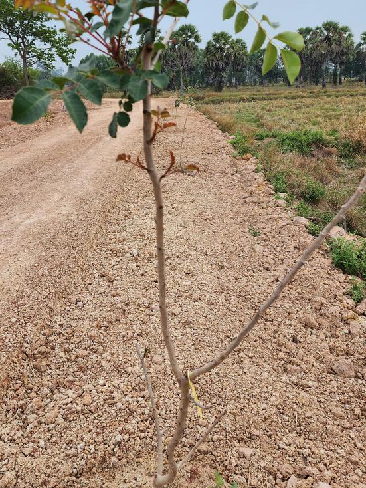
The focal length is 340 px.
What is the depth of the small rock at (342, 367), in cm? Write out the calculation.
Edges: (331, 368), (354, 368)
Real size ≈ 18.0 cm
Size in pixels = 354 − 331 = 23 px
Depth = focal length × real size / size in pixels = 340 × 18.0 / 23 = 266.1 cm
